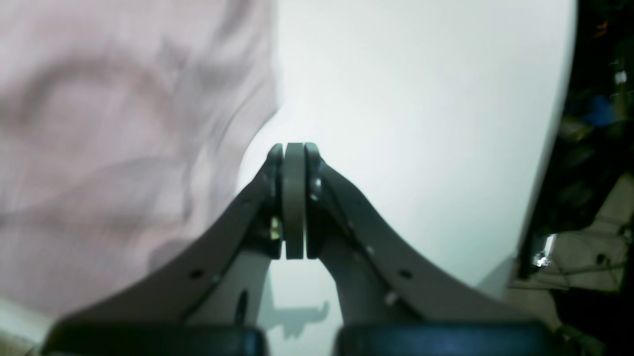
direct distance the T-shirt seen at 123,148–the spot at 423,237: 10.8 in
deeper of the spot at 423,237 and the T-shirt seen at 123,148: the spot at 423,237
the spot at 67,154 distance to camera: 7.8 in
camera range to the spot at 144,84: 8.1 in
the spot at 207,58 depth estimate: 8.2 in
